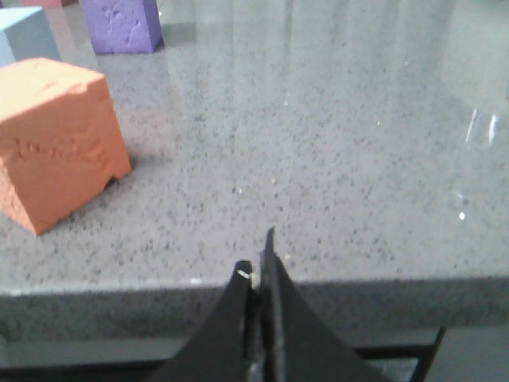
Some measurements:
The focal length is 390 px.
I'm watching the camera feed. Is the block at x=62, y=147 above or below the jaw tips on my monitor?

Above.

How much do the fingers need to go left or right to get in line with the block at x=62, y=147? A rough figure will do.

Left by 10cm.

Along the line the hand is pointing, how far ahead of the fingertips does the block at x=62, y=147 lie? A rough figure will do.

About 9cm.

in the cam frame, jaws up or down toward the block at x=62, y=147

Up.

